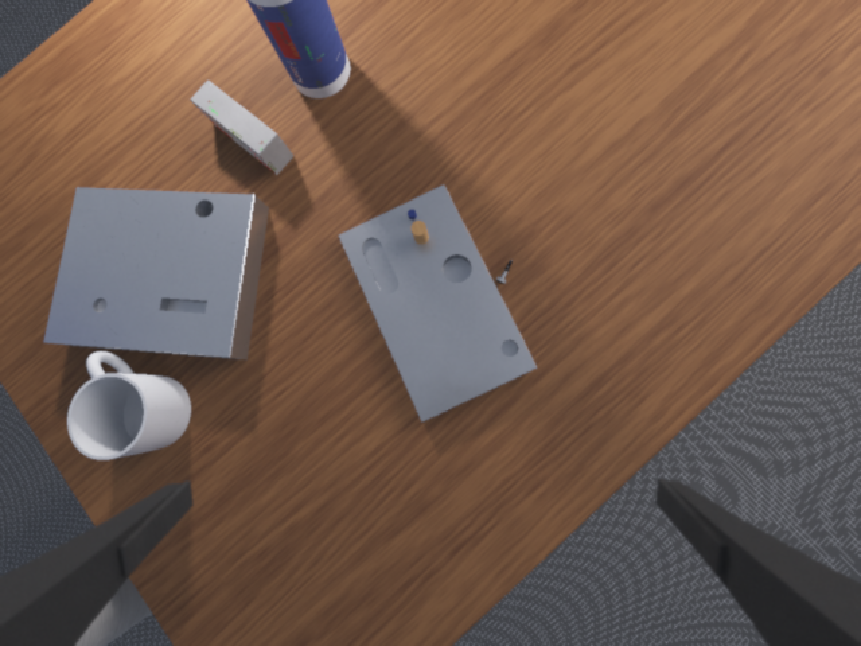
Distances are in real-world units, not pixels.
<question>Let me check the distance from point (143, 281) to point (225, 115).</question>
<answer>18 centimetres</answer>
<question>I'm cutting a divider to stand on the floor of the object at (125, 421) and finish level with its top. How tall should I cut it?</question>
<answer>6 centimetres</answer>
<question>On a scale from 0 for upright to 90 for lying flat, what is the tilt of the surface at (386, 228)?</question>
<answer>90 degrees</answer>
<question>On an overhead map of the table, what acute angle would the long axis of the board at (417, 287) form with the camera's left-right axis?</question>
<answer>65 degrees</answer>
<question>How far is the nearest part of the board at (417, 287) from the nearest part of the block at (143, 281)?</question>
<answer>8 centimetres</answer>
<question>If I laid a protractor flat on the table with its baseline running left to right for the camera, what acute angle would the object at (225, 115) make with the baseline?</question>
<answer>40 degrees</answer>
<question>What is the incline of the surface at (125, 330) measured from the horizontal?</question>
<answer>0 degrees</answer>
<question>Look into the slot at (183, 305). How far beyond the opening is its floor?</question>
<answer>1 centimetre</answer>
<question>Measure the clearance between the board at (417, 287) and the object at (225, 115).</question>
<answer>10 centimetres</answer>
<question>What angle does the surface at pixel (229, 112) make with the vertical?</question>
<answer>90 degrees</answer>
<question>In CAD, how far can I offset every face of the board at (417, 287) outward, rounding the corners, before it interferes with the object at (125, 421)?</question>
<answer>21 centimetres</answer>
